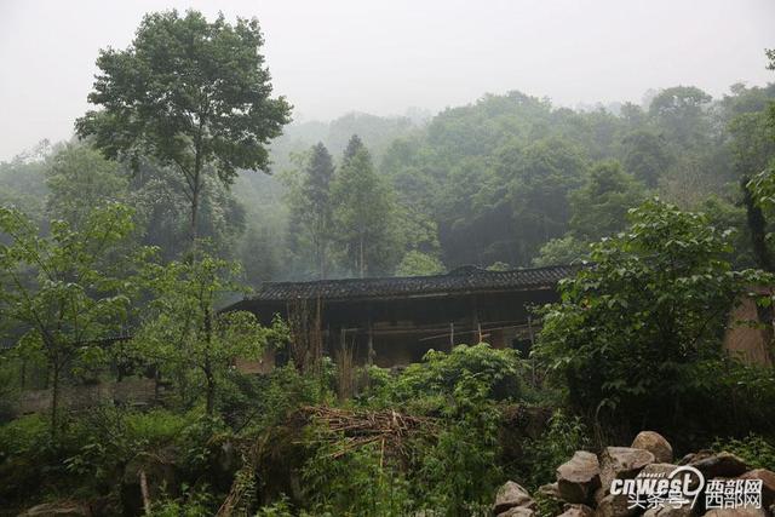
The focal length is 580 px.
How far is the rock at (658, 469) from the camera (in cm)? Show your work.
Edge pixels: (642, 468), (674, 469)
Physical size ≈ 25.4 cm
Apparent size = √((674 − 642)² + (469 − 468)²) = 32 px
Distance from the camera = focal length × physical size ÷ apparent size = 580 × 25.4 ÷ 32 = 460.4 cm
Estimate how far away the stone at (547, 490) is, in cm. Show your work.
Edge pixels: (534, 493), (560, 493)
Physical size ≈ 24.0 cm
Apparent size = 560 − 534 = 26 px
Distance from the camera = focal length × physical size ÷ apparent size = 580 × 24.0 ÷ 26 = 535.4 cm
